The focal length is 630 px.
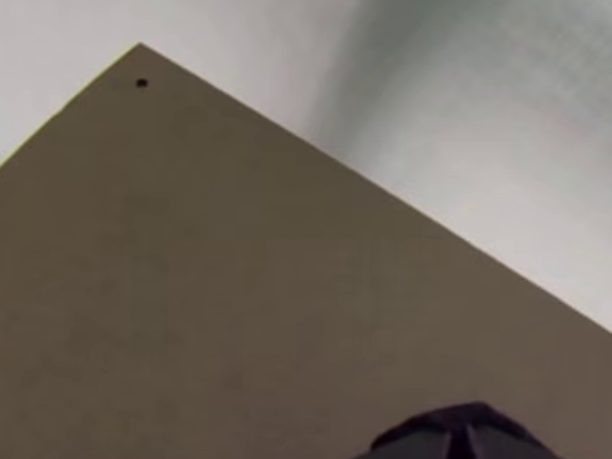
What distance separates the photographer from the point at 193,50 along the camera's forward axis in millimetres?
445

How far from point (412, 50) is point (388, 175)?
0.11m

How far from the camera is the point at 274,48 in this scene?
42.0cm

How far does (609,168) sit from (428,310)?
165mm

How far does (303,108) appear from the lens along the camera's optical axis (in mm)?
446

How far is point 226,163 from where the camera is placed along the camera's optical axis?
0.34 meters

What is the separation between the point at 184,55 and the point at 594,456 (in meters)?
0.38

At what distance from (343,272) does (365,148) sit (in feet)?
0.51

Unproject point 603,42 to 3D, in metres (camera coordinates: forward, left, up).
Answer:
(0.320, -0.165, 0.111)

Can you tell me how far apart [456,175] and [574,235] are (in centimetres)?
9.7

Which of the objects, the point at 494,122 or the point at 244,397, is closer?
the point at 244,397

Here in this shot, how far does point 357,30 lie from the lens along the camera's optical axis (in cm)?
38.7

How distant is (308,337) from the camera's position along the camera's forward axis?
0.961ft

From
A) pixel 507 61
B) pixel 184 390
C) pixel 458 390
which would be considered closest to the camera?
pixel 184 390

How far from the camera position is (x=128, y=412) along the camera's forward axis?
9.83 inches

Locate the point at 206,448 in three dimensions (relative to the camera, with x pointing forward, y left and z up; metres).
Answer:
(0.250, 0.044, -0.090)

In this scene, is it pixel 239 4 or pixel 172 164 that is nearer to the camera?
pixel 172 164

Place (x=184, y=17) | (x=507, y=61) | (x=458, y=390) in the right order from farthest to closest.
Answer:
(x=184, y=17) → (x=507, y=61) → (x=458, y=390)

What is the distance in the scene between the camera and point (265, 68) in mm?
434

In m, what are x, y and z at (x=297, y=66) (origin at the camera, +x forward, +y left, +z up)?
(0.423, 0.009, 0.111)

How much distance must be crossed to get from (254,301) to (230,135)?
0.10 metres

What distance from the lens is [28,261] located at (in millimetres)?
273

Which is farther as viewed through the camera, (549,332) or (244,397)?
(549,332)
